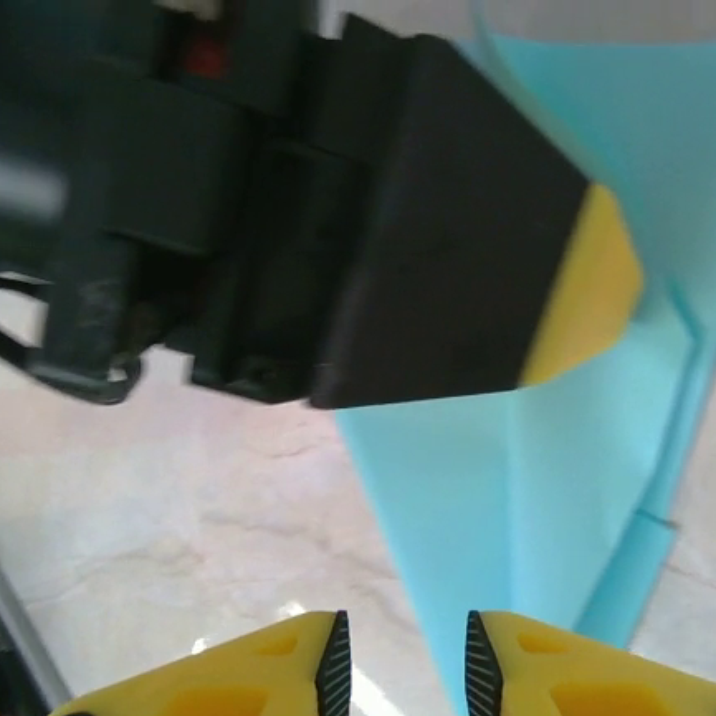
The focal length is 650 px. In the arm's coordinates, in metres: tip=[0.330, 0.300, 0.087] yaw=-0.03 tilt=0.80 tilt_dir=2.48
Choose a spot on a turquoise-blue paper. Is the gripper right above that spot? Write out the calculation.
Turquoise-blue paper: at (525, 500)
Going straight down, the gripper lands at: (615, 540)
Offset right in the image ≈ -0.024 m
Offset up in the image ≈ 0.007 m
Image right, in the arm's axes = (cos(yaw), sin(yaw)) = (cos(-0.03), sin(-0.03)) = (1.000, -0.030)
Image up, in the arm's axes = (-sin(yaw), cos(yaw)) = (0.030, 1.000)
Move = offset right × image right + offset up × image up = -0.024 × (1.000, -0.030) + 0.007 × (0.030, 1.000) = (-0.024, 0.008) m
New position = tip + move = (0.330, 0.300) + (-0.024, 0.008) = (0.306, 0.308) m
Length of the move = √((-0.024)² + 0.008²) = 0.025 m
Lined up (within 0.02 m)? 0.025 ≥ 0.02, so no
